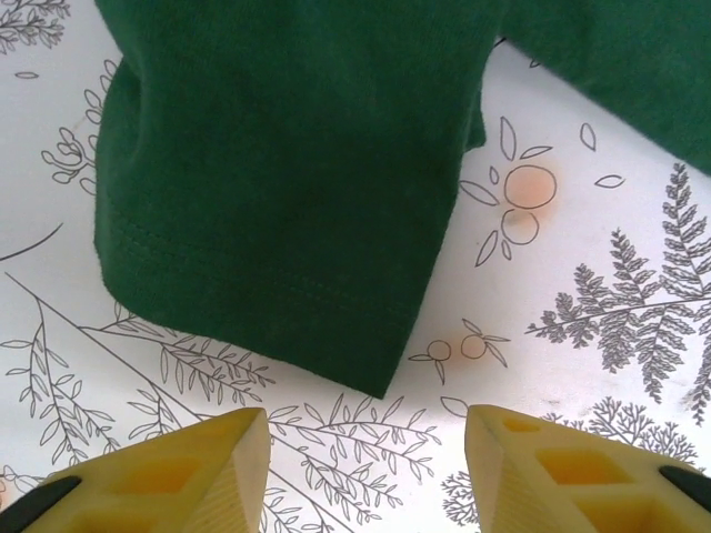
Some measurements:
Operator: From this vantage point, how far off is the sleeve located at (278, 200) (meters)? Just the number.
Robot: 0.104
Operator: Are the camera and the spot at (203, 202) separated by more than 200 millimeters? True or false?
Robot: false
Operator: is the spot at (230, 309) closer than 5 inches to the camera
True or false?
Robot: true
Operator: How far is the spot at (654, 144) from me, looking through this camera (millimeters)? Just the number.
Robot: 104
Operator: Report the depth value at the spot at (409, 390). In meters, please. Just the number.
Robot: 0.117
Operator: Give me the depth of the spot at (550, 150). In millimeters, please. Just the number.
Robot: 106
